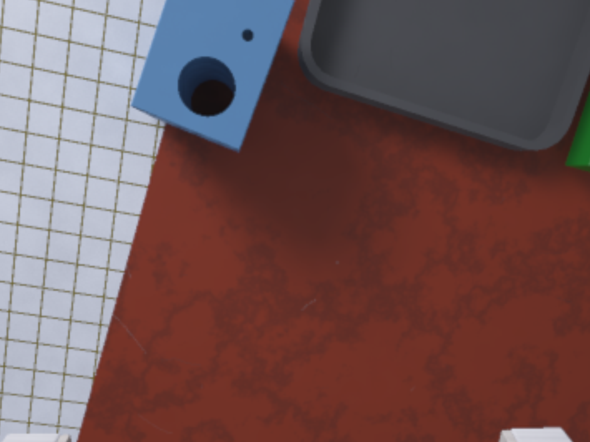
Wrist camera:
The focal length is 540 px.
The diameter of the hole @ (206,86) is 23 millimetres.
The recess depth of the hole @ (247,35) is 8 millimetres.
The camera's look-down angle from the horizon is 81°.
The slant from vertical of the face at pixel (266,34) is 90°.
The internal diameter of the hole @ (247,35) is 5 millimetres.
